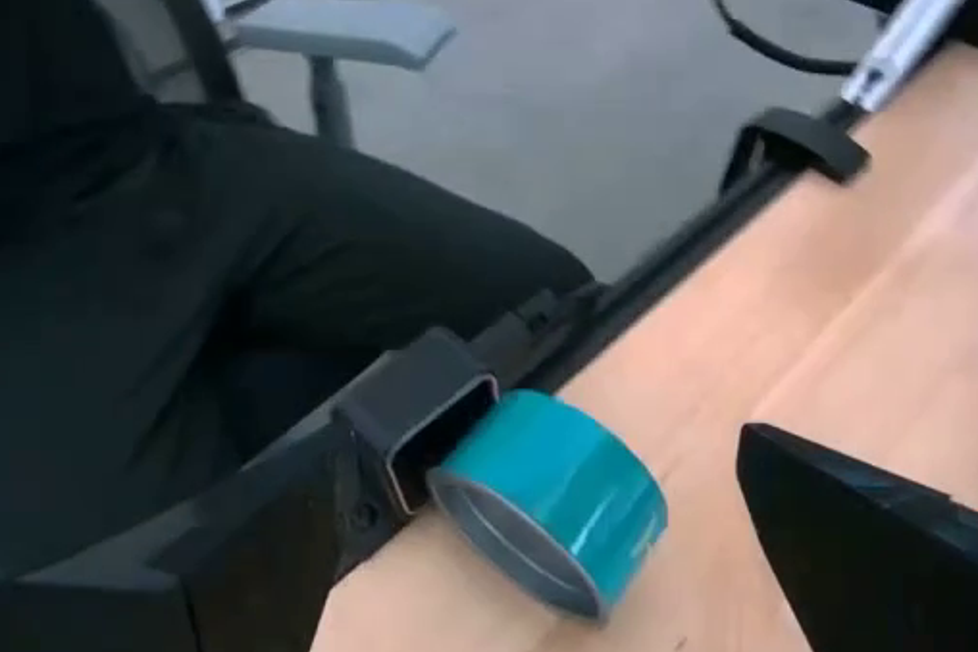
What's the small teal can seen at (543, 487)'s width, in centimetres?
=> 6.1 centimetres
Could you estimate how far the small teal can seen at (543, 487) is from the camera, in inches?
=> 6.5 inches
